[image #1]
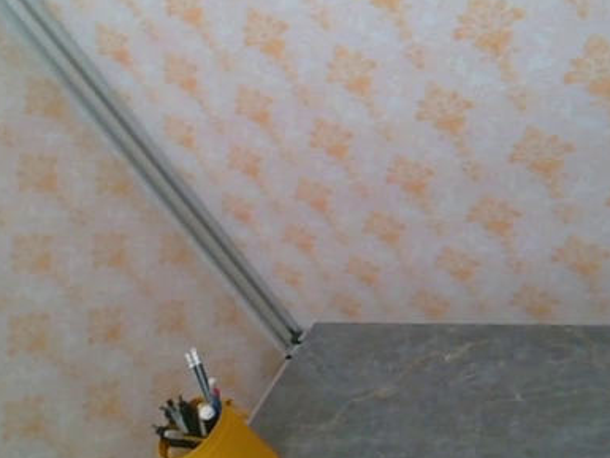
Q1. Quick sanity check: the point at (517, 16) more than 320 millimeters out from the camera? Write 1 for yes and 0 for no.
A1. 1

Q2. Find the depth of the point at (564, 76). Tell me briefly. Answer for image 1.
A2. The depth of the point at (564, 76) is 483 millimeters.

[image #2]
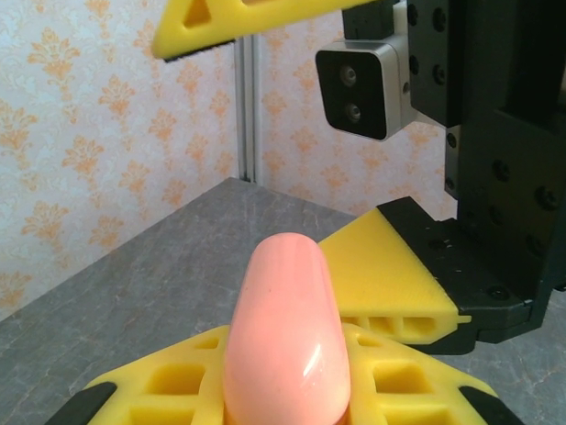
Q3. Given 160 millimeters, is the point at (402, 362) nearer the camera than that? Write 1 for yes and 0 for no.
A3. 1

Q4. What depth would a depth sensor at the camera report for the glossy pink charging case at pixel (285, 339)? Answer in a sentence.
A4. The depth of the glossy pink charging case at pixel (285, 339) is 57 millimeters.

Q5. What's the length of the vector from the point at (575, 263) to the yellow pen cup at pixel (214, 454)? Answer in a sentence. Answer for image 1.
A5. Between the point at (575, 263) and the yellow pen cup at pixel (214, 454), the distance is 434 millimeters.

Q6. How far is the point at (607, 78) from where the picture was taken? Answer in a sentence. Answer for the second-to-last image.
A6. The distance between the lens and the point at (607, 78) is 466 millimeters.

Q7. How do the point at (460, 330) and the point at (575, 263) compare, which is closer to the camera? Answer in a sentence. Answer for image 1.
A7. Between the point at (460, 330) and the point at (575, 263), the one more in the foreground is the point at (575, 263).

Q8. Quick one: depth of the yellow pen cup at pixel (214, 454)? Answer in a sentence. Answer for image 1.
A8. The depth of the yellow pen cup at pixel (214, 454) is 672 millimeters.

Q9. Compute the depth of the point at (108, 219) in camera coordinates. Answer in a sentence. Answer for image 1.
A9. The range from the camera to the point at (108, 219) is 817 millimeters.

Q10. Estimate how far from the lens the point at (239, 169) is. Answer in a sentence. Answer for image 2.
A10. The range from the camera to the point at (239, 169) is 802 millimeters.

